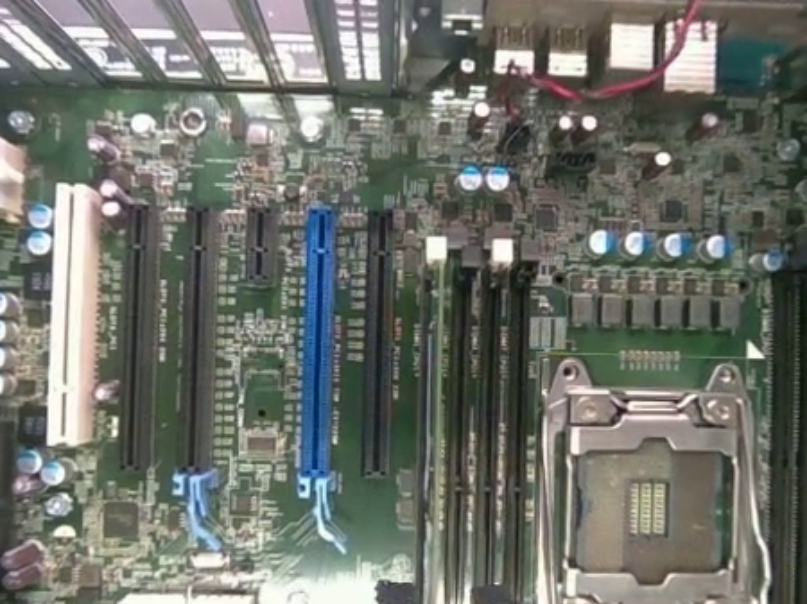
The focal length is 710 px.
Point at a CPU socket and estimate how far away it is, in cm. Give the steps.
Position in the image: (650, 529)
Edges: (536, 503), (759, 511)
Size in pixels = sqrt((759 - 536)^2 + (511 - 503)^2) = 223 px
Real size ≈ 7.8 cm
Depth = focal length * real size / size in pixels = 710 * 7.8 / 223 = 24.8 cm
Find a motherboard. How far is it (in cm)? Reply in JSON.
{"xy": [451, 341], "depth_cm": 24.8}
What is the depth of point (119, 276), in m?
0.246
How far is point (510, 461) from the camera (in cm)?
24.7
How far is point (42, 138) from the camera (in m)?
0.246
